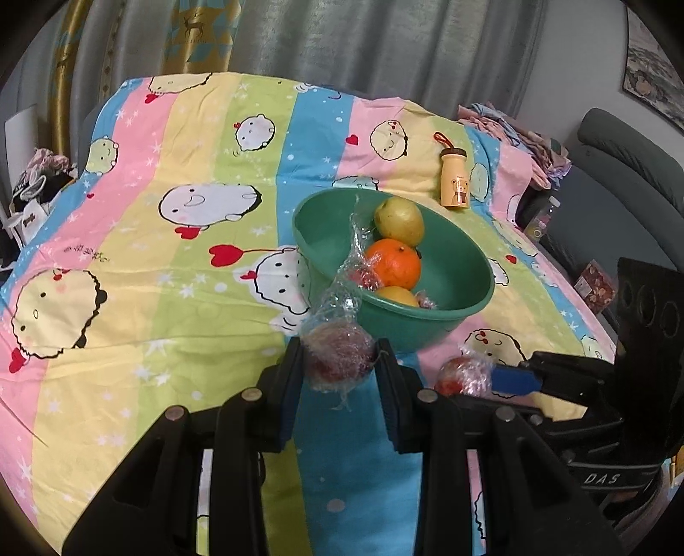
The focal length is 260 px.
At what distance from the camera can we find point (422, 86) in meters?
0.832

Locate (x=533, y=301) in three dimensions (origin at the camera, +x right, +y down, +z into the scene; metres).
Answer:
(0.318, 0.036, 0.353)

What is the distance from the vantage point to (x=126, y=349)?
15.8 centimetres

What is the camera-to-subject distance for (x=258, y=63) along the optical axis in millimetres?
589

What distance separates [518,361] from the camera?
24.5cm

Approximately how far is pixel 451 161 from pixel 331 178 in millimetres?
270

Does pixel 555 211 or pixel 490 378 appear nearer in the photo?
pixel 490 378

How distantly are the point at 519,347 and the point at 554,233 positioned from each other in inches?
23.70

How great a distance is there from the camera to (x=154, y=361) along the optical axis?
0.533ft

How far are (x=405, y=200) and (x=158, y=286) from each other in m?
0.284

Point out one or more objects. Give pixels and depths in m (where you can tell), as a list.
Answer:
- green bowl [428, 329]: 0.181 m
- yellow fruit [398, 295]
- pear [400, 218]: 0.280 m
- yellow bottle [455, 180]: 0.504 m
- grey sofa [620, 171]

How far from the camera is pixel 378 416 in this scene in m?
0.179

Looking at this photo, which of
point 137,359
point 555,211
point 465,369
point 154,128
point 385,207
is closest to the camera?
point 465,369

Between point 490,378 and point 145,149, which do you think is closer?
point 490,378

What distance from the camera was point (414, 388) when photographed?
8.2 cm

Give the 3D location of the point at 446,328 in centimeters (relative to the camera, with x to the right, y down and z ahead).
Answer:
(7.8, 3.7, 18.7)

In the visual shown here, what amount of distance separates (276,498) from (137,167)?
1.794 ft

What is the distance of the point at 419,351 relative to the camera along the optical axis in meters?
0.233
